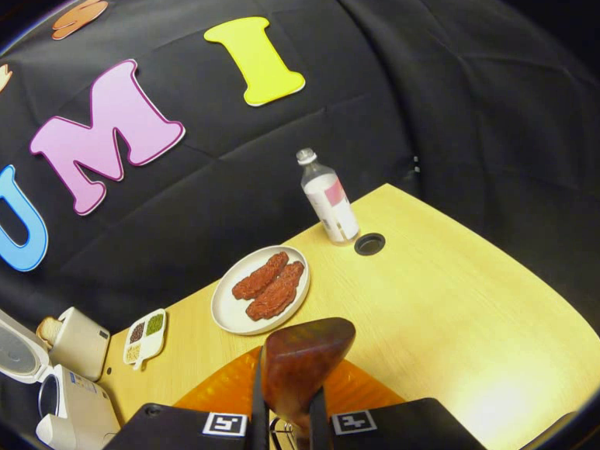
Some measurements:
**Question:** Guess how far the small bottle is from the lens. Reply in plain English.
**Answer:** The camera is separated from the small bottle by 403 mm.

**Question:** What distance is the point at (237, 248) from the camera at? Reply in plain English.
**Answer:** From where the picture was taken, the point at (237, 248) is about 662 mm away.

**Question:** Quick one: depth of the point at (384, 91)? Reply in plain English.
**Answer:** In camera coordinates, the point at (384, 91) has a depth of 653 mm.

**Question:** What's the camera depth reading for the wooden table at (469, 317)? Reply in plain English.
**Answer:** The image puts the wooden table at (469, 317) at a depth of 227 mm.

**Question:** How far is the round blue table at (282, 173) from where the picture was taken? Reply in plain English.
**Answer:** The camera can't see the round blue table from here.

